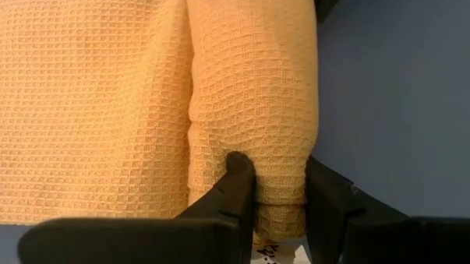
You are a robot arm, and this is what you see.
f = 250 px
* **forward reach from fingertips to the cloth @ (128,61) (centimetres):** 2.5
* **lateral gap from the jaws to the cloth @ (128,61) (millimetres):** left: 68
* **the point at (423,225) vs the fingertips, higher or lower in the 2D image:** lower
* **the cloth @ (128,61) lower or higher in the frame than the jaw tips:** higher
